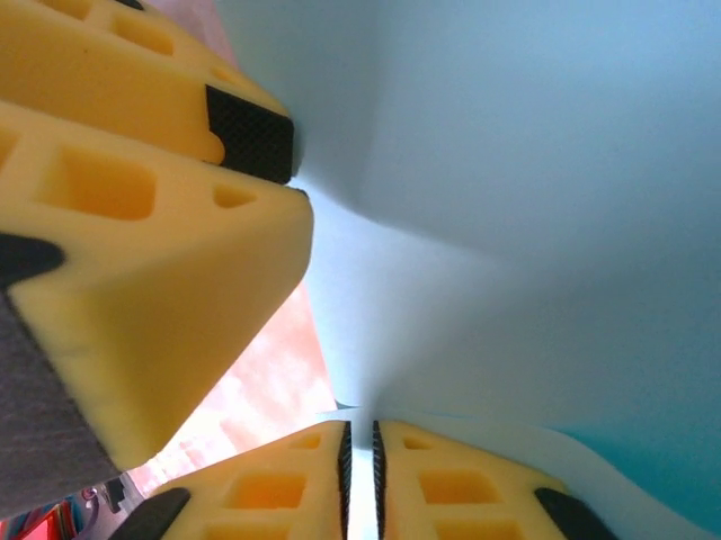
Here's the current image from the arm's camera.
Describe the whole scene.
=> Yellow gripper fingers with black textured pads appear at the bottom, and another pair of yellow fingers reaches in from the left. A smooth pale blue surface with soft shadows fills most of the view. Behind it on the left is a bright pinkish, mottled surface, with some small colourful items in the bottom left corner.
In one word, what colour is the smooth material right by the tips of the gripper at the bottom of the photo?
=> Blue
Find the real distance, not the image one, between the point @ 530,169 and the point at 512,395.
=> Around 1.4 inches.
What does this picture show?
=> It shows yellow gripper fingers with black pads close to a large, smooth pale blue surface.
